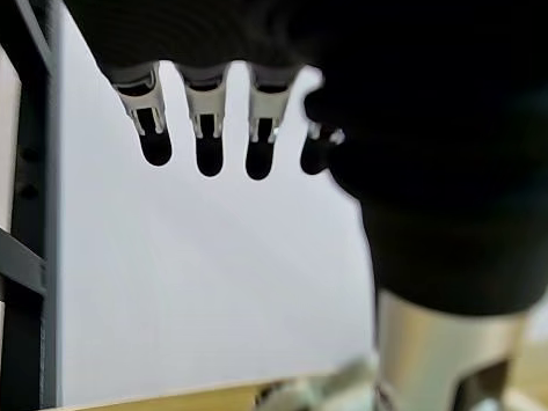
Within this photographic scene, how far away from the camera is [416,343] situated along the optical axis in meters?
0.062

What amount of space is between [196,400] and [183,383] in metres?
0.050

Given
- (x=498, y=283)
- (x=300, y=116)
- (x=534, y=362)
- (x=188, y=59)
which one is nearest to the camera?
(x=498, y=283)

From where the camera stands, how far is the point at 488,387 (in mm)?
77

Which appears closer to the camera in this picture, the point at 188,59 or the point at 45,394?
the point at 188,59

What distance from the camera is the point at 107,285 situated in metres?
0.191

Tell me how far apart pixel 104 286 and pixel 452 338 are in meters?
0.180

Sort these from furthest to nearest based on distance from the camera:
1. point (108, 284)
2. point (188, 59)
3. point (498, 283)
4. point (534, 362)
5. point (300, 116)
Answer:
1. point (300, 116)
2. point (108, 284)
3. point (534, 362)
4. point (188, 59)
5. point (498, 283)

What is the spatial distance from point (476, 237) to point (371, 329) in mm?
160

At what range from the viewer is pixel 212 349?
0.590 ft

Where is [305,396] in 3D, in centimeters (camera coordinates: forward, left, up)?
(11.2, -1.0, -6.1)

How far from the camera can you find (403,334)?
0.064 meters

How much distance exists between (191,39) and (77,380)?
0.555ft

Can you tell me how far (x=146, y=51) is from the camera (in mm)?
71

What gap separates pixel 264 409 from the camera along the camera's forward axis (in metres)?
0.115

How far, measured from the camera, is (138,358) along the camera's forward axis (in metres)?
0.173

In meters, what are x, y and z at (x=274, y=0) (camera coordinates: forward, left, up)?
(0.053, 0.000, 0.028)

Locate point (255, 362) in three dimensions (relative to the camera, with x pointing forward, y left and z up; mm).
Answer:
(178, 9, -80)

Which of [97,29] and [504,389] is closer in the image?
[97,29]

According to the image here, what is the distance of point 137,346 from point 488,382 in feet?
0.514

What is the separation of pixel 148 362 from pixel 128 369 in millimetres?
10

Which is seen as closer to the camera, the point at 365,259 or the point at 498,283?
the point at 498,283

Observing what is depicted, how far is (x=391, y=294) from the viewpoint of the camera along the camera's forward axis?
62mm
